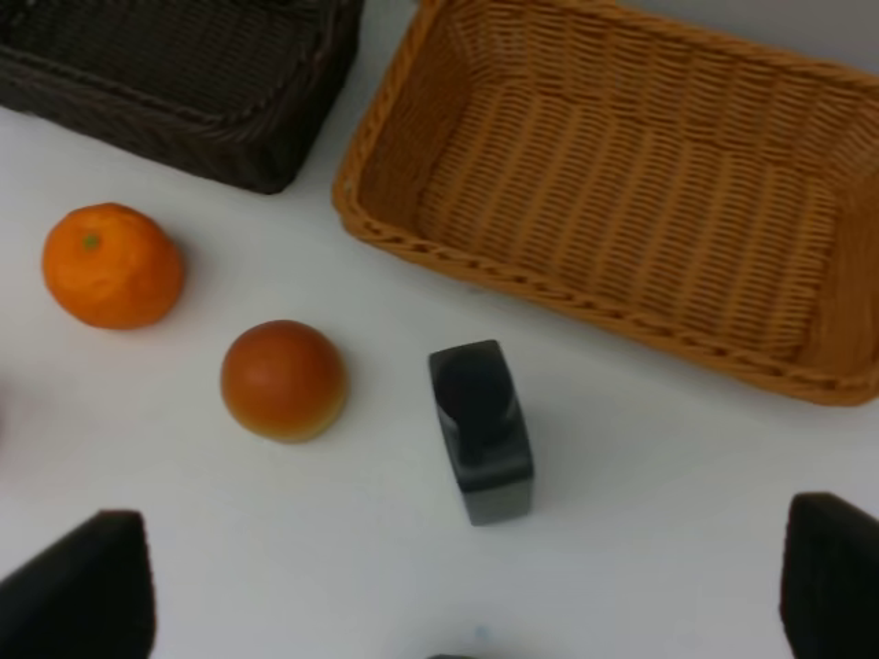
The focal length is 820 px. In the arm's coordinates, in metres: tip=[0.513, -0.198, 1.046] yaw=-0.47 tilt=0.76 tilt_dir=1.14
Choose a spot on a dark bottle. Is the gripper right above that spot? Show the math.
Dark bottle: pixel (481, 433)
Where the gripper would land: (472, 623)
Gap right in the image ~ 0.005 m
Gap up in the image ~ 0.067 m
Image right, in the arm's axes = (cos(yaw), sin(yaw)) = (cos(-0.47), sin(-0.47)) = (0.892, -0.453)
Image up, in the arm's axes = (-sin(yaw), cos(yaw)) = (0.453, 0.892)
Move = gap right * image right + gap up * image up = 0.005 * (0.892, -0.453) + 0.067 * (0.453, 0.892) = (0.035, 0.057) m
Target = tip + move = (0.513, -0.198) + (0.035, 0.057) = (0.548, -0.141) m
Distance to move = sqrt(0.035**2 + 0.057**2) = 0.067 m
Lined up (within 0.02 m)? 0.067 >= 0.02, so no
